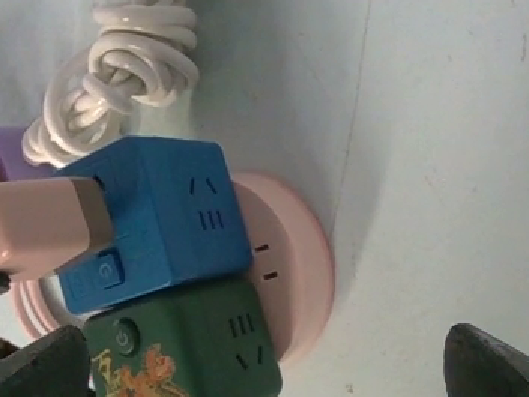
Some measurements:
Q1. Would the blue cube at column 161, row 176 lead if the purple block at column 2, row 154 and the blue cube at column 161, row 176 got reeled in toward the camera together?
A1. yes

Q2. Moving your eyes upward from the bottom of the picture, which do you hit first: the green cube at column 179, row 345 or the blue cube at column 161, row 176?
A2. the green cube

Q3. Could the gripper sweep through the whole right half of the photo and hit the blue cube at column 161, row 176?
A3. no

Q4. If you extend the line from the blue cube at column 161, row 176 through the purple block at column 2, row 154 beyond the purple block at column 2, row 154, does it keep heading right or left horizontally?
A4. left

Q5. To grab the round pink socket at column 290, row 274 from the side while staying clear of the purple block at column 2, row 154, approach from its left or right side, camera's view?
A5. right

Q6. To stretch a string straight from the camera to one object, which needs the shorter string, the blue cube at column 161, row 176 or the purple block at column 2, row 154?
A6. the blue cube

